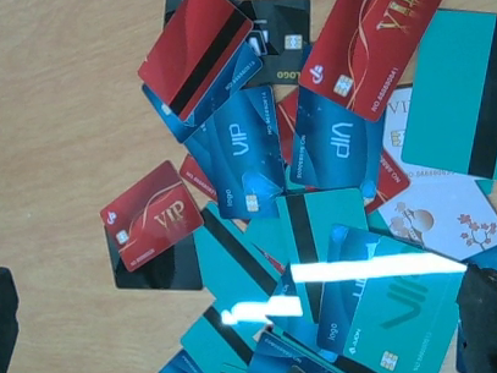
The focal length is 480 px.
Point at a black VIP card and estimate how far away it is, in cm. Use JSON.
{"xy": [281, 18], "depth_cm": 29.9}
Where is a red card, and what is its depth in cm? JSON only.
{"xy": [387, 3], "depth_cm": 26.8}
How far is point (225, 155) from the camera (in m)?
0.325
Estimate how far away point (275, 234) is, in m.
0.315
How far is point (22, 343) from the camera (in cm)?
45.1
